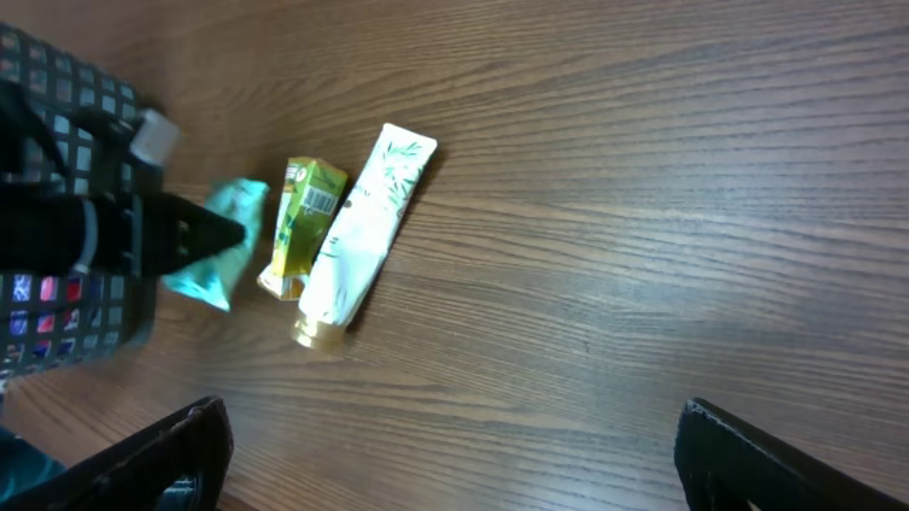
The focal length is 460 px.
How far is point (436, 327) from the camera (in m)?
0.407
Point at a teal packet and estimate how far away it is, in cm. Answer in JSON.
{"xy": [206, 278], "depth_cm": 42.9}
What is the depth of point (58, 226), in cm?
31.0
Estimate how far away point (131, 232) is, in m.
0.343
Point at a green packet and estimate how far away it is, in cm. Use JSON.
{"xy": [317, 182], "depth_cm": 42.5}
